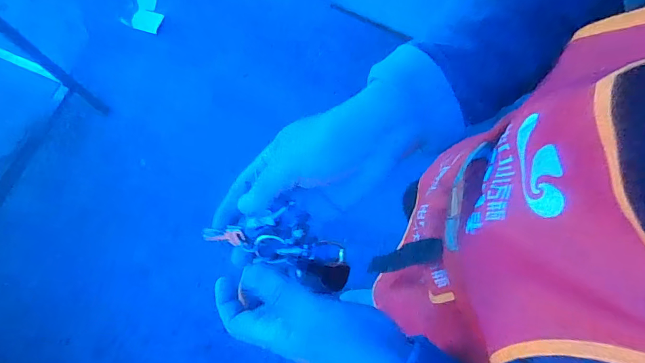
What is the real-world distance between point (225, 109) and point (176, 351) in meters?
0.966

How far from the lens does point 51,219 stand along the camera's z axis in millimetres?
1490

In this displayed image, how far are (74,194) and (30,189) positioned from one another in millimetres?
146

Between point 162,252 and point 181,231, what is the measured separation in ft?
0.330

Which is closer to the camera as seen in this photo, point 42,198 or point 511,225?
point 511,225

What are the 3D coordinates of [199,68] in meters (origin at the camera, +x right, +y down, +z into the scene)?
(-0.528, -0.484, 1.753)

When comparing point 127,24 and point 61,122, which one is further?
point 127,24

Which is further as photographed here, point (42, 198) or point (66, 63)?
point (66, 63)

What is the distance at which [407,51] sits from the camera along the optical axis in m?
0.315

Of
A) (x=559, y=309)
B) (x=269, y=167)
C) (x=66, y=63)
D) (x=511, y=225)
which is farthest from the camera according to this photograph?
(x=66, y=63)

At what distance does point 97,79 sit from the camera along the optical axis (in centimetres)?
165.0

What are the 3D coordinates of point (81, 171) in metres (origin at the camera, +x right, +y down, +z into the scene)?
(-0.910, -0.040, 1.543)

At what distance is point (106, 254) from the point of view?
1.499 m

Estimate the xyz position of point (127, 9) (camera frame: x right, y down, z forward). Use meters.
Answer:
(-0.890, -0.782, 1.860)

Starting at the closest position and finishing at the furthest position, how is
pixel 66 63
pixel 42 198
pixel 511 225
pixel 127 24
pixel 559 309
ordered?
pixel 559 309 → pixel 511 225 → pixel 42 198 → pixel 66 63 → pixel 127 24

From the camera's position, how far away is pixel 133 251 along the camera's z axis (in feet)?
4.989

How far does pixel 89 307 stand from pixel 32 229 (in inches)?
14.01

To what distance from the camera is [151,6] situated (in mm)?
1847

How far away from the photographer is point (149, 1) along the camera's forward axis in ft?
6.030

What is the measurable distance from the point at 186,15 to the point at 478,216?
191.2 cm

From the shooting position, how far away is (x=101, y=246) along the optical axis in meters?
1.503

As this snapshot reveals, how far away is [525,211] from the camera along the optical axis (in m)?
0.243

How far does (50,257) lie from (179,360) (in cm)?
60.2
